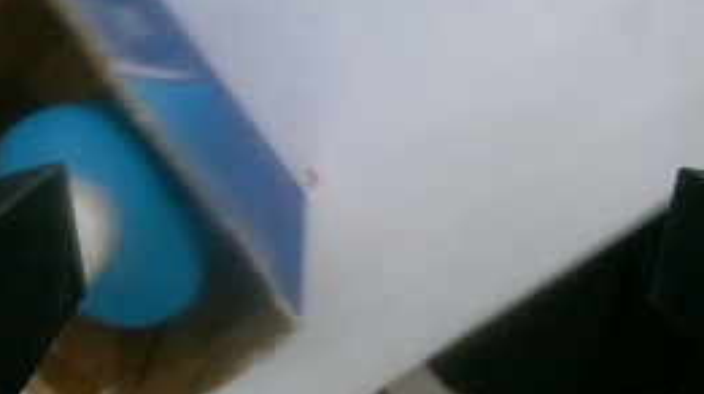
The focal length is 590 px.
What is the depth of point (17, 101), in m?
0.314
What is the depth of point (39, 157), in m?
0.180
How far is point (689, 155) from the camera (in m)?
0.356
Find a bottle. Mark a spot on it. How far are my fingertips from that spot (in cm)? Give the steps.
Where the fingertips would meet: pixel (357, 203), depth ≈ 11.4 cm
Bottle: pixel (147, 246), depth ≈ 18.7 cm
Ahead = object depth − fingertip depth = 18.7 − 11.4 = 7.3 cm
Right of the fingertips ≈ -6.1 cm
Down from the fingertips ≈ 1.9 cm
Distance = √(ahead² + right² + down²) = √(7.3² + (-6.1)² + 1.9²) = 9.7 cm
